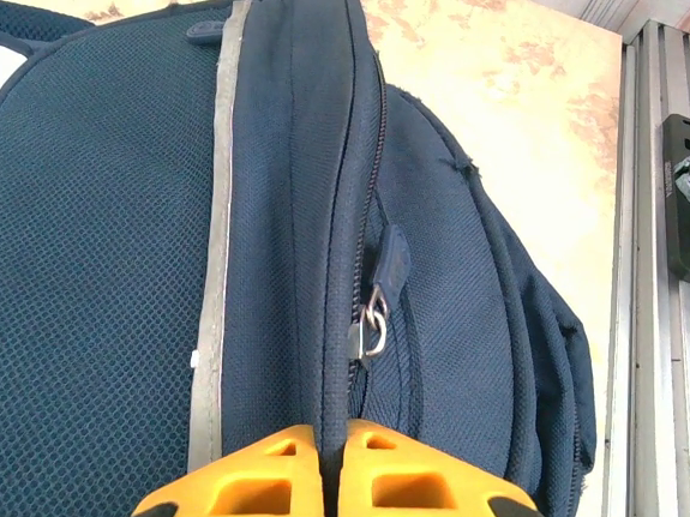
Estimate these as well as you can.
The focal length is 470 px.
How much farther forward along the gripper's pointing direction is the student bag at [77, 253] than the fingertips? around 62 millimetres
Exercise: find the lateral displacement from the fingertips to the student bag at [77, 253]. left: 78 millimetres
